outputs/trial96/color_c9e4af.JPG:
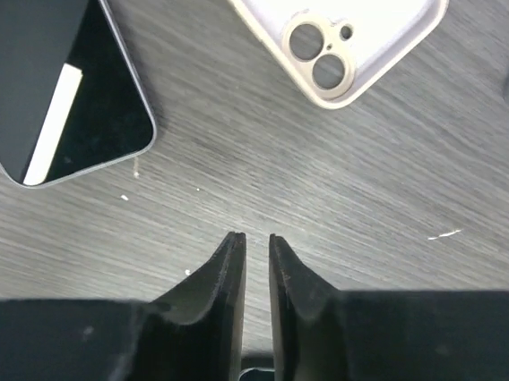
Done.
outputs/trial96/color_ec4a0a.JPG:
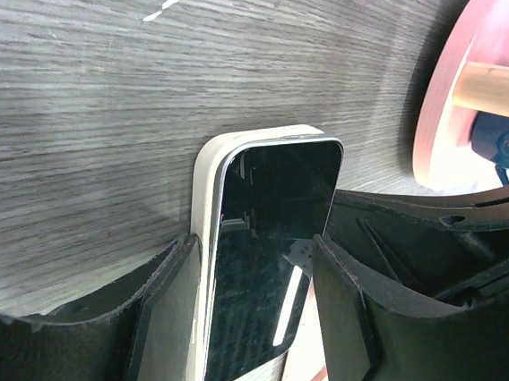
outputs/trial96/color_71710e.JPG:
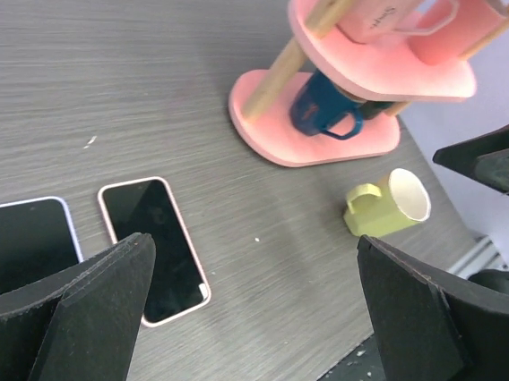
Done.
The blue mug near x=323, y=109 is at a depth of 505 millimetres.
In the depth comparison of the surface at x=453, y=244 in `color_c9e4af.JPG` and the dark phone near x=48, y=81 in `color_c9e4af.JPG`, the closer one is the dark phone near x=48, y=81 in `color_c9e4af.JPG`.
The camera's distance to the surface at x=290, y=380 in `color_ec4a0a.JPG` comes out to 312 millimetres.
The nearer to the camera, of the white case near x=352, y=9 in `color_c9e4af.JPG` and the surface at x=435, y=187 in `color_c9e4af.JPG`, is the white case near x=352, y=9 in `color_c9e4af.JPG`.
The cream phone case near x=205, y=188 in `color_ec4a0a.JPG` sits 134 millimetres from the camera.
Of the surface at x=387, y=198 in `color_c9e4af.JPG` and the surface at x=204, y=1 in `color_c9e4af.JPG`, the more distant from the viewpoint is the surface at x=387, y=198 in `color_c9e4af.JPG`.
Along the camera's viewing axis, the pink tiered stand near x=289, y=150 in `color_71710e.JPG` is 541 millimetres out.
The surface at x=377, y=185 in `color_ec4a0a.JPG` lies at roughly 284 millimetres from the camera.
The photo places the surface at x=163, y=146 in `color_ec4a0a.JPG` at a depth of 126 millimetres.
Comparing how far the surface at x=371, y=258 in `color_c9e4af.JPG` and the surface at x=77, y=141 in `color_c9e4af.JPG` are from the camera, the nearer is the surface at x=77, y=141 in `color_c9e4af.JPG`.
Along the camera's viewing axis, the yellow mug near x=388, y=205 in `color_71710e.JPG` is 481 millimetres out.
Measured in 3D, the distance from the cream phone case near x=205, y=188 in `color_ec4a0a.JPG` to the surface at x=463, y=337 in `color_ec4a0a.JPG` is 103 millimetres.
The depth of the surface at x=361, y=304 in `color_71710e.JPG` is 511 millimetres.
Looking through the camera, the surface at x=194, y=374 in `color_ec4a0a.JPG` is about 170 millimetres away.
